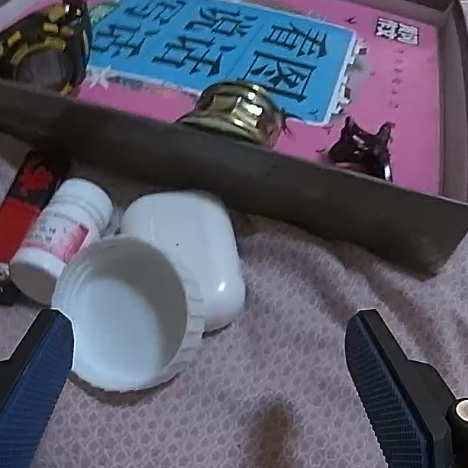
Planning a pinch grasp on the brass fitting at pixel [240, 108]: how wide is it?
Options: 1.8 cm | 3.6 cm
3.6 cm
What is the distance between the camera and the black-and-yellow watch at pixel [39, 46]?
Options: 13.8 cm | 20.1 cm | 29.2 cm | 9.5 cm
20.1 cm
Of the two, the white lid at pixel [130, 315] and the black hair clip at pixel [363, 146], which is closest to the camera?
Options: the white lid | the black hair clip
the white lid
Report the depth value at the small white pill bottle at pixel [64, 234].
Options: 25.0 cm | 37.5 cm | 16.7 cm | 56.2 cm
16.7 cm
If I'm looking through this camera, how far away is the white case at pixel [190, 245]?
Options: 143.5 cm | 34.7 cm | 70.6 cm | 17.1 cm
17.1 cm
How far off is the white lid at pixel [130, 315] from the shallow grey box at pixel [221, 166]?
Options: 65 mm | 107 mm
65 mm
